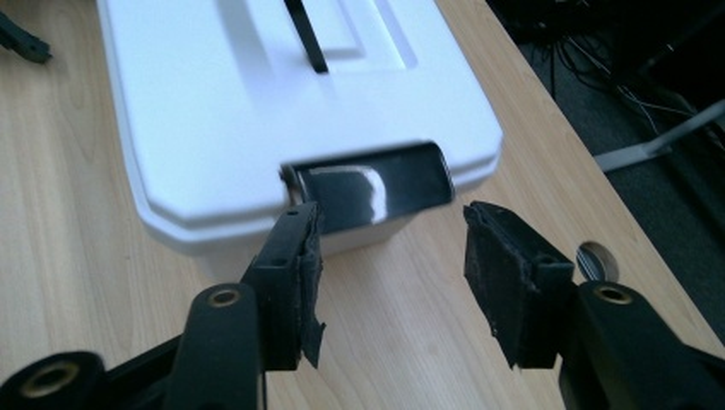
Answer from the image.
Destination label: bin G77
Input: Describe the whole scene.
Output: A white box with a lid and a glossy black latch sits on a light wood-look table. Two black gripper jaws reach in from the bottom of the view. Beyond the table's edge there is a dark floor with some cables and a metal leg.
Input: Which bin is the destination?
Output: The destination is bin G77.
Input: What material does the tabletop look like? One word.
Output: Wood
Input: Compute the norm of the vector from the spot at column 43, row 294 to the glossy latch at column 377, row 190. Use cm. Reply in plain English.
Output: approx 23 centimeters
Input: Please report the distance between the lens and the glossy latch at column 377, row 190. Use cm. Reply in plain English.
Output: 15 centimeters from the camera.
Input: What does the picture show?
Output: A gripper's two black jaws are open near the dark latch of a white lidded box on a table.
